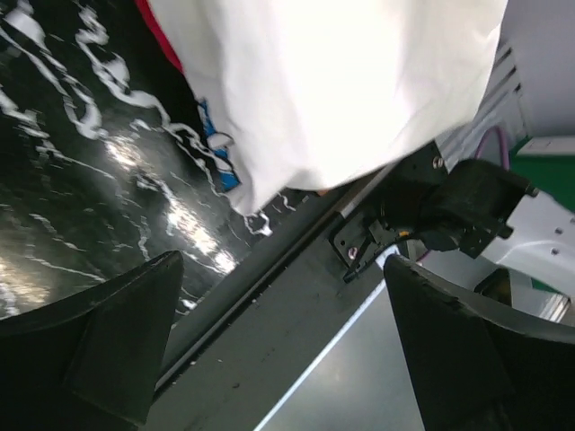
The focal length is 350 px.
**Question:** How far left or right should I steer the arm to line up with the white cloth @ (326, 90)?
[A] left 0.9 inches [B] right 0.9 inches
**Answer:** B

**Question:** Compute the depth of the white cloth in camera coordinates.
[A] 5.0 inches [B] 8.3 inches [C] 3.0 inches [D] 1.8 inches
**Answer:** B

